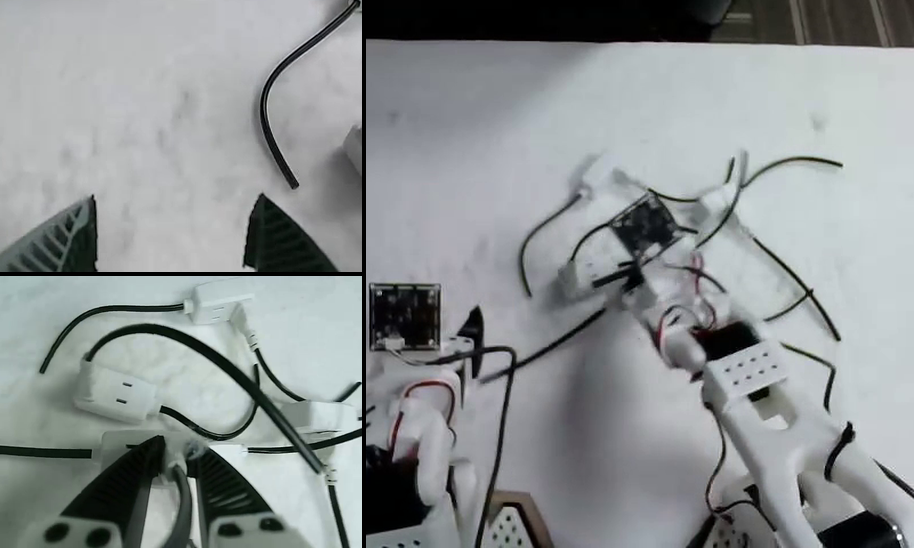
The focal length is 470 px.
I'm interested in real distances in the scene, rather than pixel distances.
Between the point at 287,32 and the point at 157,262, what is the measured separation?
153mm

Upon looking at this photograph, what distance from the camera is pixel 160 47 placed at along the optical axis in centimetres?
28.5

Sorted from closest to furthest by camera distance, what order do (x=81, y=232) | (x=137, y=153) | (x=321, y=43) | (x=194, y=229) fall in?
(x=81, y=232), (x=194, y=229), (x=137, y=153), (x=321, y=43)

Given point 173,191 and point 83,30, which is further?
point 83,30

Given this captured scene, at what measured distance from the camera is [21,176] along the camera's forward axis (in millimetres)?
244

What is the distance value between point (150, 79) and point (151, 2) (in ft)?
0.207

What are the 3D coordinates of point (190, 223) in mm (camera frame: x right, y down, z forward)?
(4, 41, 227)

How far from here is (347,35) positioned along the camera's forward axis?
28.1 centimetres

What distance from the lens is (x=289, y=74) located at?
0.269 meters

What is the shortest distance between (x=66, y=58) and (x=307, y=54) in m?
0.141

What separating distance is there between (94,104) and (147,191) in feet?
0.208

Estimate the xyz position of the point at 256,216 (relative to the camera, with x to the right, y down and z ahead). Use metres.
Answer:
(0.019, 0.020, 0.123)

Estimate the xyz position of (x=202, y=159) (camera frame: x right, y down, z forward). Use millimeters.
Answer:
(11, 12, 245)

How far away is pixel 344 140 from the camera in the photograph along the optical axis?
242mm

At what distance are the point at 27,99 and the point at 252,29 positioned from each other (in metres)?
0.140

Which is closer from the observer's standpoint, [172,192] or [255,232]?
[255,232]

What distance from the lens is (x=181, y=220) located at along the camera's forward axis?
0.228m

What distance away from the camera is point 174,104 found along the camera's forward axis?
0.862 ft

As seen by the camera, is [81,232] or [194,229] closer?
[81,232]

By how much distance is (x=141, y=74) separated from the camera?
0.276 m

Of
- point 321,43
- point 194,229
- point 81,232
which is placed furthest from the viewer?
point 321,43

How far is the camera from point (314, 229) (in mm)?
224

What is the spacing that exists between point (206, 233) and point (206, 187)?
2.3 centimetres
